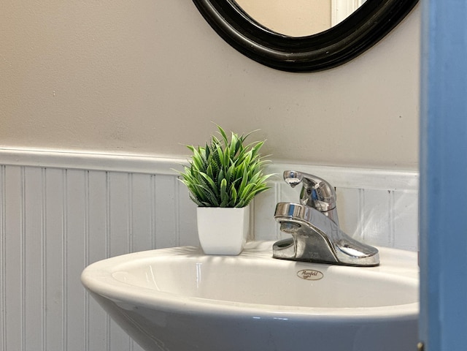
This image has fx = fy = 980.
<question>Tell me the distance from the camera to the white ceramic planter located at column 222, row 229. Measure in m.</question>
<answer>1.43 m</answer>
<question>Between the sink rim located at column 227, row 308 and the chrome faucet located at column 317, row 227, what's closest to the camera?</question>
<answer>the sink rim</answer>
<question>farther from camera: the spot at column 264, row 117 than the spot at column 36, row 204?</question>
<answer>no</answer>
<question>Depth ordering question: the faucet lever handle located at column 312, row 190 in front of the spot at column 178, row 230 relative to the camera?</question>
<answer>yes</answer>
<question>What is the distance between the camera and the artificial green plant located at column 225, row 172 in m?</question>
<answer>1.43 m</answer>
<question>I'd like the distance from the camera to the spot at column 459, row 49. Measure in m.</question>
<answer>0.65 m</answer>
<question>Distance of the white ceramic planter located at column 222, row 229 relative to the chrome faucet located at column 317, row 227 in m?</question>
<answer>0.16 m</answer>
